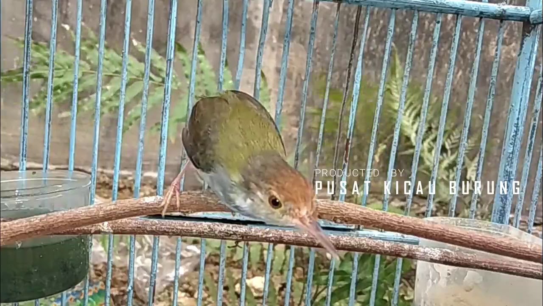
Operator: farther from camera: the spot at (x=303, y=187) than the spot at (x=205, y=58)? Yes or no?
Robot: no
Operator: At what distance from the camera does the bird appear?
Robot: roughly 31.2 cm
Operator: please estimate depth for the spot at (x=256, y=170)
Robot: roughly 30.5 cm
